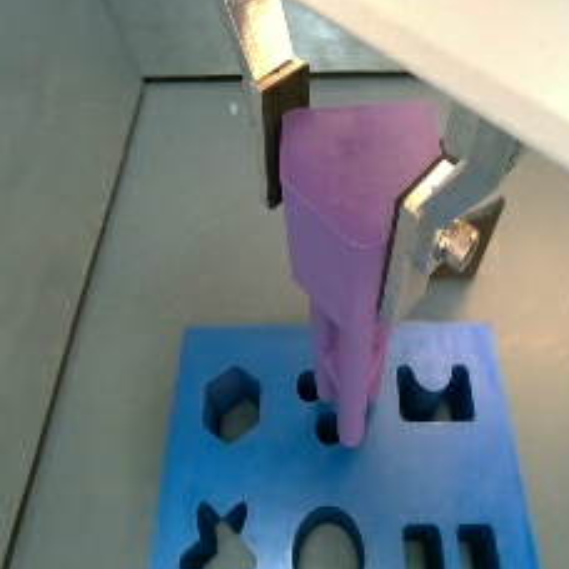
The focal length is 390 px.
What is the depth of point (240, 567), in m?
0.270
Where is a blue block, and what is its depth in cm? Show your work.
Pixel: (452, 487)
Endpoints: (163, 479), (520, 479)
Span in pixels = 520 - 163 = 357 px
Real span ~ 22.6 cm
Distance from the camera = focal length * real span / span in pixels = 390 * 22.6 / 357 = 24.7 cm
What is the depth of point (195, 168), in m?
0.431
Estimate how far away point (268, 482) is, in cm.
24.7
